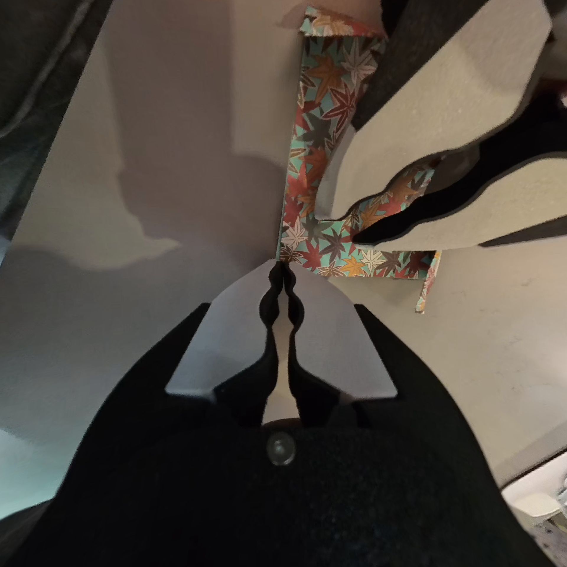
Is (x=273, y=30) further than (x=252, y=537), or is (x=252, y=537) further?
(x=273, y=30)

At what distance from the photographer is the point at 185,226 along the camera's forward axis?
12.9cm

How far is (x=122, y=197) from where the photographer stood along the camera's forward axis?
119 mm

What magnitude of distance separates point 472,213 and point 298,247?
0.263 ft

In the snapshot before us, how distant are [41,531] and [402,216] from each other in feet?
0.464

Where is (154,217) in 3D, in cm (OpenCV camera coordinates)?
(-6.8, -3.5, 12.4)

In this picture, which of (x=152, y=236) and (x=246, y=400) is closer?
(x=246, y=400)

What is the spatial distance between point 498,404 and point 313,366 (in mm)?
279

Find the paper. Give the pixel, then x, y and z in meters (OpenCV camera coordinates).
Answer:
[325,92], at (0.020, -0.089, 0.111)

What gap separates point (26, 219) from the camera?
117mm

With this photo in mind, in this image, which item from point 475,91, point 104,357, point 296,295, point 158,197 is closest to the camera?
point 475,91

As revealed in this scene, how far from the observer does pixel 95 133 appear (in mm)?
106

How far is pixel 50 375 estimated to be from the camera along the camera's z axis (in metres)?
0.157

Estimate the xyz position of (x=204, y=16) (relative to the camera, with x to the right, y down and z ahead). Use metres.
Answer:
(-0.031, -0.107, 0.095)

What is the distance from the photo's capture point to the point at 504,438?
0.265 metres

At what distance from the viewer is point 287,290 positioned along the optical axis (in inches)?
4.95

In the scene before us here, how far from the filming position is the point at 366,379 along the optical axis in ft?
0.220

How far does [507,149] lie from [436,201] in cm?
2.6
